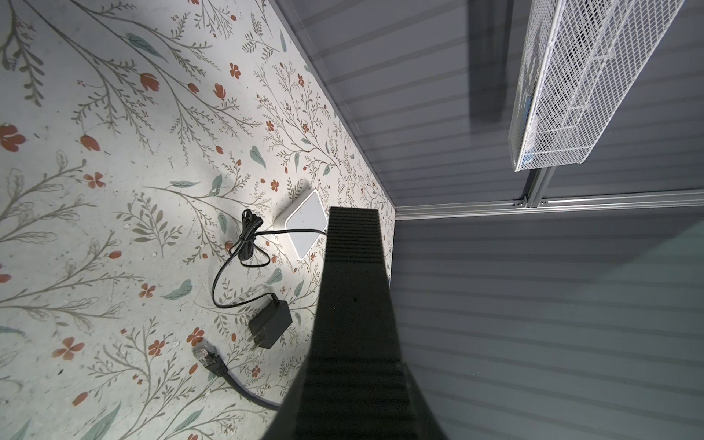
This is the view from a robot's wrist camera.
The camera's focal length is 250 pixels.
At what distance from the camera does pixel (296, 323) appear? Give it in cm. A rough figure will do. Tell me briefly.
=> From the lens, pixel (296, 323) is about 40 cm away.
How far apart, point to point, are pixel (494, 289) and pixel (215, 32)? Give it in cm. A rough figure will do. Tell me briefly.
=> Straight-line distance, pixel (494, 289) to pixel (215, 32): 90 cm.
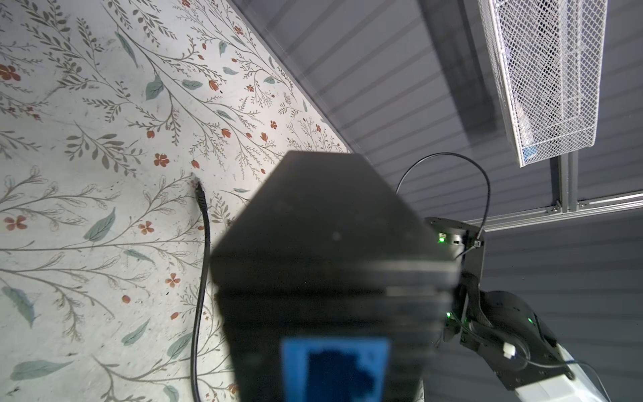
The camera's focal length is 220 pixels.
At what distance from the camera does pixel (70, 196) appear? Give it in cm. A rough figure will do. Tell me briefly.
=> From the lens, pixel (70, 196) is about 21 cm away.
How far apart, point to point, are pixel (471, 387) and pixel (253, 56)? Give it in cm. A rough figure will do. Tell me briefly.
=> Straight-line distance, pixel (471, 387) to pixel (253, 56): 97 cm.
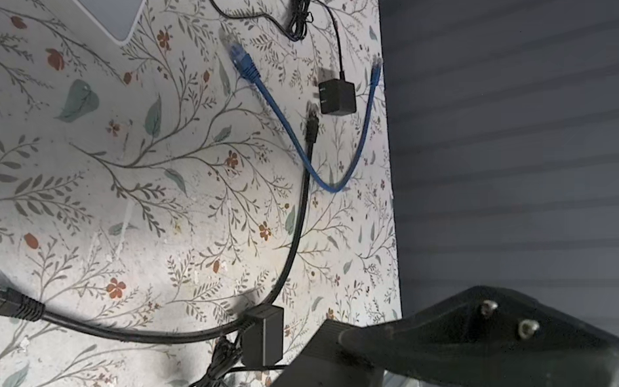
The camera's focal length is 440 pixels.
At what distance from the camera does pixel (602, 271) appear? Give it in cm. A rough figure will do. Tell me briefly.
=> From the lens, pixel (602, 271) is about 69 cm away.
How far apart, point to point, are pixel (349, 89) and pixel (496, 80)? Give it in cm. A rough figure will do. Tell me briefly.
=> Straight-line distance, pixel (349, 89) to pixel (496, 80): 31 cm.
